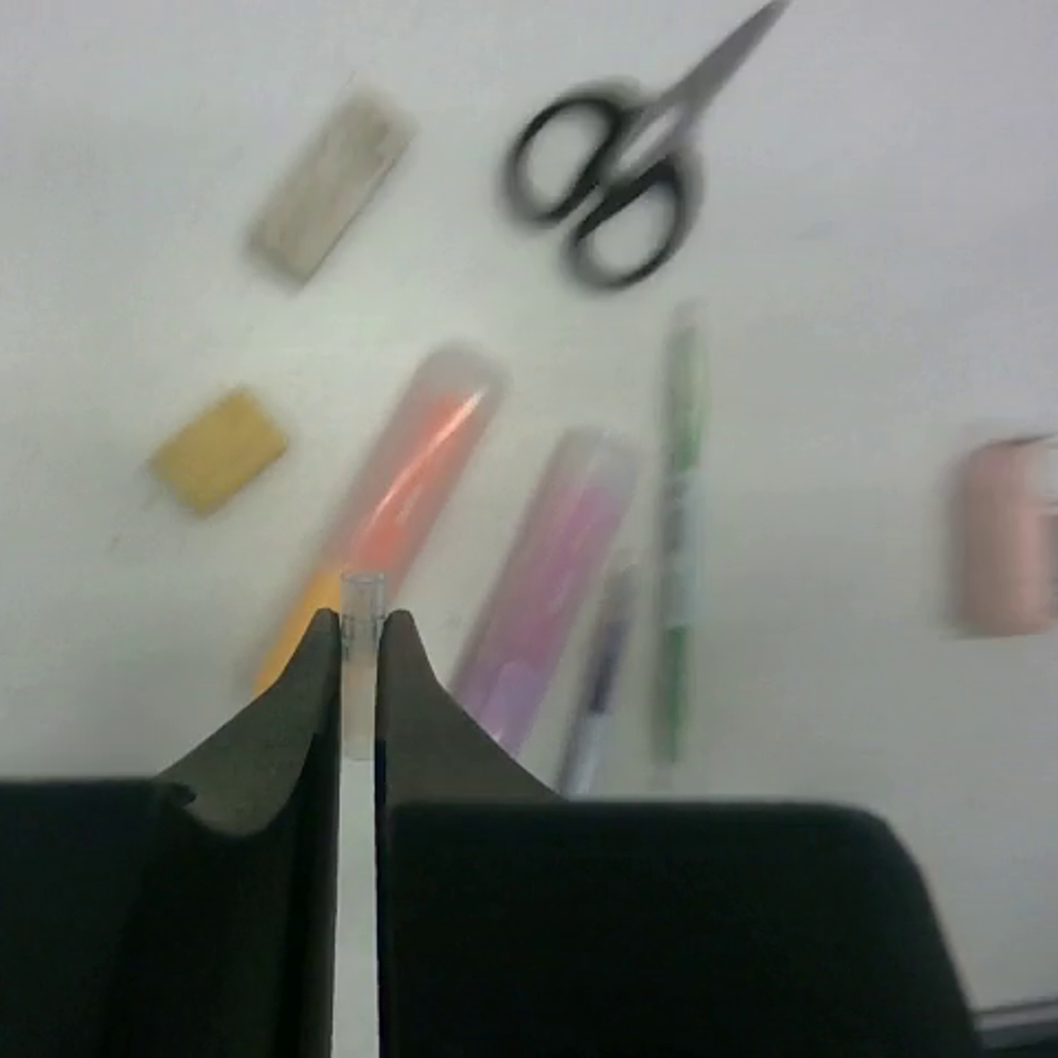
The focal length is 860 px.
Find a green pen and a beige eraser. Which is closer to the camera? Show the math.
Green pen: at (679, 530), depth: about 27.7 cm
Beige eraser: at (217, 450), depth: about 23.2 cm
Depths: 23.2 < 27.7
Closer to the camera: beige eraser
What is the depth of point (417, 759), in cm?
8.4
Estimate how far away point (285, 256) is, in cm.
23.9
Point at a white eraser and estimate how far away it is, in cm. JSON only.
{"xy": [331, 186], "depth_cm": 24.4}
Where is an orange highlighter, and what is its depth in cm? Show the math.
Position in the image: (397, 492)
Edge pixels: (340, 507), (420, 550)
Apparent size = sqrt((420 - 340)^2 + (550 - 507)^2) = 91 px
Physical size: about 2.7 cm
Depth = focal length * physical size / apparent size = 860 * 2.7 / 91 = 25.5 cm
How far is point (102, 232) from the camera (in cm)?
23.5
